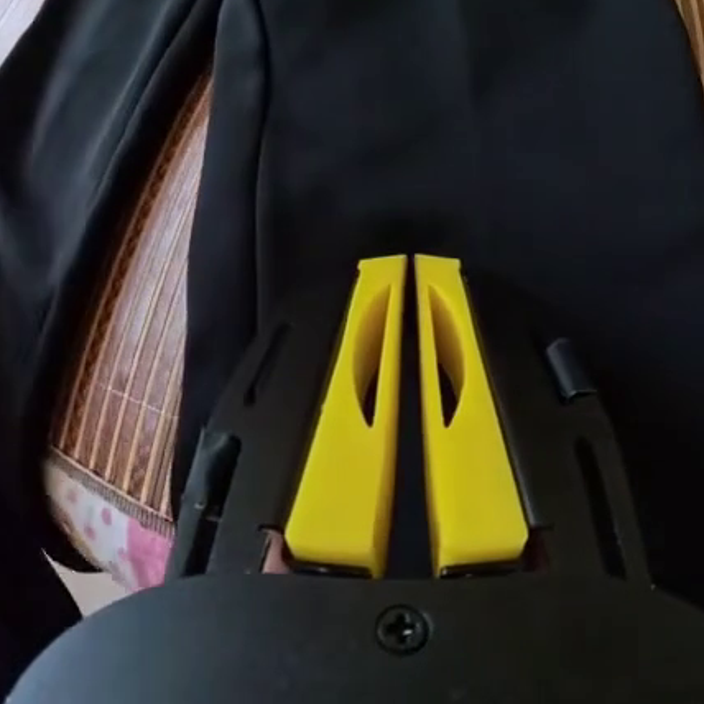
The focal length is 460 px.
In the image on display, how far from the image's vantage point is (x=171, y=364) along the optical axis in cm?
18.9

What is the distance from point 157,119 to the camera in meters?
0.205

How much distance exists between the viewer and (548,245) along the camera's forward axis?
0.452ft

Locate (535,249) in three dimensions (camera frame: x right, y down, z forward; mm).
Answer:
(59, -32, 139)

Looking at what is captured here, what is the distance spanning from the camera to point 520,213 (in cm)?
14.0

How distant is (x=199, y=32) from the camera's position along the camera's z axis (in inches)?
7.88

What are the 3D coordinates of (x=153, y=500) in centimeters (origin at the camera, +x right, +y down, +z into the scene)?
(-8.3, 6.4, 18.4)

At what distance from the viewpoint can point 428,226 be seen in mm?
148

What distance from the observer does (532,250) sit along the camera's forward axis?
13.9cm

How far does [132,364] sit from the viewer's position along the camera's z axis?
19.7 cm

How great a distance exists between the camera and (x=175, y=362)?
0.189 meters
